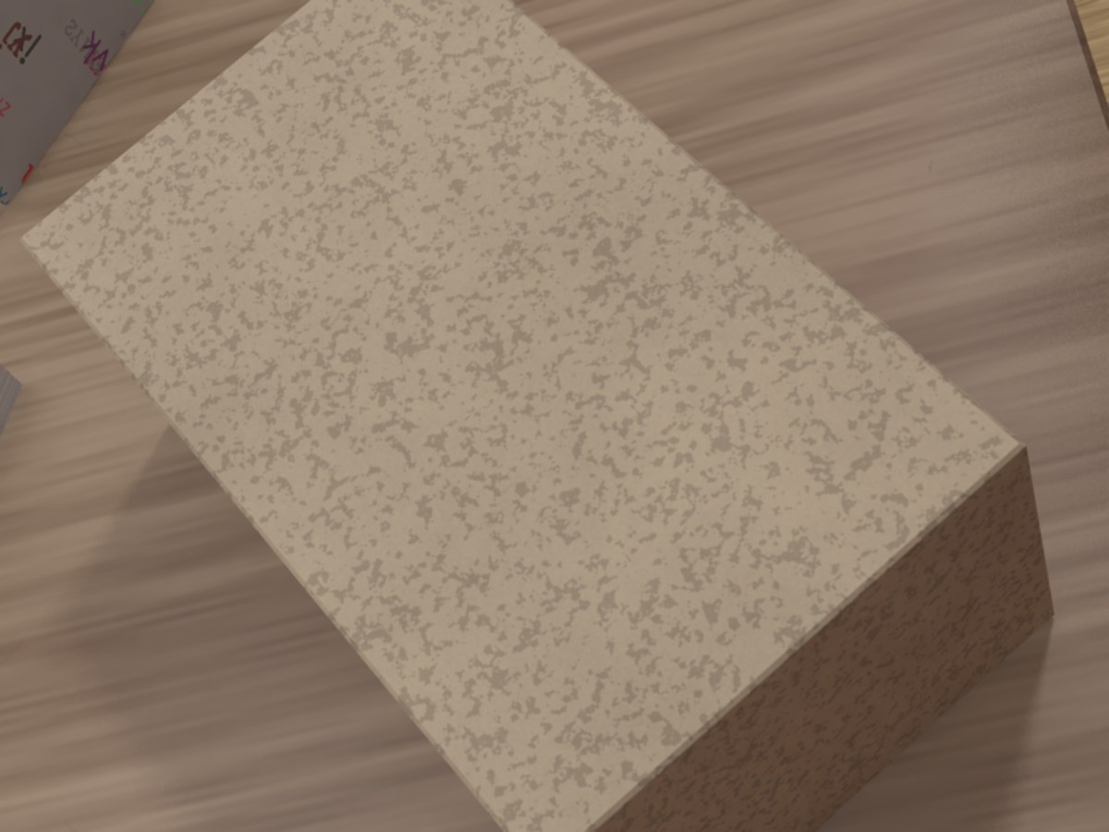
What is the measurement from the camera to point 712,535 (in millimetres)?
349

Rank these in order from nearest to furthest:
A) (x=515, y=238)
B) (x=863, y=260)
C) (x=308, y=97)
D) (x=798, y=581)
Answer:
(x=798, y=581), (x=515, y=238), (x=308, y=97), (x=863, y=260)

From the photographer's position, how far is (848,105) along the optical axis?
0.477 metres

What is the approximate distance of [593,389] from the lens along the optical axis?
0.369 metres

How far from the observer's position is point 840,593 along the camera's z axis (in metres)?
0.338

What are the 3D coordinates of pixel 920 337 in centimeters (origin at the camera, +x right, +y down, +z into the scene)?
(7.9, -1.7, 44.4)

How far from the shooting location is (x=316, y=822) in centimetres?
43.1

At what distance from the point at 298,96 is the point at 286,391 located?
0.226 ft

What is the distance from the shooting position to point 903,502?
13.49 inches

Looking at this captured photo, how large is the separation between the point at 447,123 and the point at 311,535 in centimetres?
9.0

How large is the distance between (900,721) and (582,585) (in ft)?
0.256

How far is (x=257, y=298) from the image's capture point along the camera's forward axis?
39.9 centimetres

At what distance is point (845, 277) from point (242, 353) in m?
0.140

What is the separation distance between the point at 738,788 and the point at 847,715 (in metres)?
0.026

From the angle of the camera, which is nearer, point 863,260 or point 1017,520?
point 1017,520

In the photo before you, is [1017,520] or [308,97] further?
[308,97]

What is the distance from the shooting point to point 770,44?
491mm

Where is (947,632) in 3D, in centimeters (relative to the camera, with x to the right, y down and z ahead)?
(7.2, 4.0, 37.6)

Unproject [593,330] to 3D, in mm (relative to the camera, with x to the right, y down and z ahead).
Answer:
(7, -16, 375)

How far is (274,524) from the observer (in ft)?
1.227

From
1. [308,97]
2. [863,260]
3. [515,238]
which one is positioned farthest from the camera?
[863,260]

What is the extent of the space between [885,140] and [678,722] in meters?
0.183

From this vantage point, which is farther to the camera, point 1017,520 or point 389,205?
point 389,205
